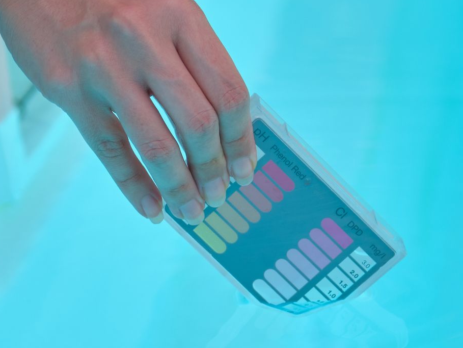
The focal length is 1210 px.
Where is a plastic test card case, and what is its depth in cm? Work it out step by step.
Location: (294, 228)
Endpoints: (231, 183), (372, 283)
Size in the image = sqrt((372 - 231)^2 + (283 - 183)^2) = 173 px
Actual size ≈ 8.8 cm
Depth = focal length * actual size / size in the image = 1210 * 8.8 / 173 = 61.5 cm
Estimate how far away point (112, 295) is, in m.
0.699
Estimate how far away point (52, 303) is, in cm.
68.7
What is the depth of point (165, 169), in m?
0.500
